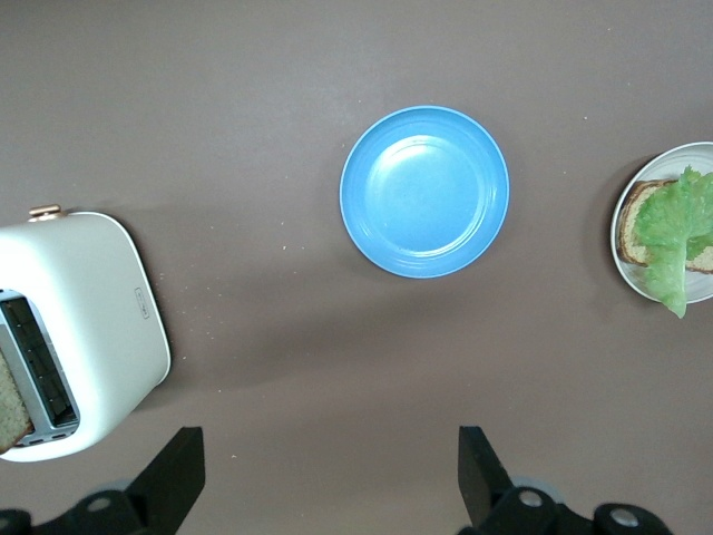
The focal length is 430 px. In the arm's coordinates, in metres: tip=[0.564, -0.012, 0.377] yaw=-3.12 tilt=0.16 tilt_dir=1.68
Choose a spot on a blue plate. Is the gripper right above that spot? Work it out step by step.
Blue plate: pixel (425, 194)
Going straight down, the gripper lands at: (346, 245)
Offset right in the picture ≈ 0.095 m
Offset up in the picture ≈ 0.061 m
Picture right, in the arm's axes = (cos(yaw), sin(yaw)) = (cos(-3.12), sin(-3.12)) = (-1.000, -0.022)
Picture up, in the arm's axes = (-sin(yaw), cos(yaw)) = (0.022, -1.000)
Move = offset right · picture right + offset up · picture up = 0.095 · (-1.000, -0.022) + 0.061 · (0.022, -1.000) = (-0.094, -0.063) m
Goal = tip + move = (0.564, -0.012) + (-0.094, -0.063) = (0.470, -0.075) m
Distance to move = √((-0.094)² + (-0.063)²) = 0.113 m
Lined up (within 0.02 m)? 0.113 ≥ 0.02, so no
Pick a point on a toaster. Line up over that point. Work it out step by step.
Toaster: pixel (85, 351)
Going straight down, the gripper lands at: (346, 245)
Offset right in the picture ≈ -0.240 m
Offset up in the picture ≈ -0.061 m
Picture right, in the arm's axes = (cos(yaw), sin(yaw)) = (cos(-3.12), sin(-3.12)) = (-1.000, -0.022)
Picture up, in the arm's axes = (-sin(yaw), cos(yaw)) = (0.022, -1.000)
Move = offset right · picture right + offset up · picture up = -0.240 · (-1.000, -0.022) + (-0.061) · (0.022, -1.000) = (0.239, 0.066) m
Goal = tip + move = (0.564, -0.012) + (0.239, 0.066) = (0.803, 0.054) m
Distance to move = √(0.239² + 0.066²) = 0.248 m
Lined up to begin with (within 0.02 m)? 0.248 ≥ 0.02, so no
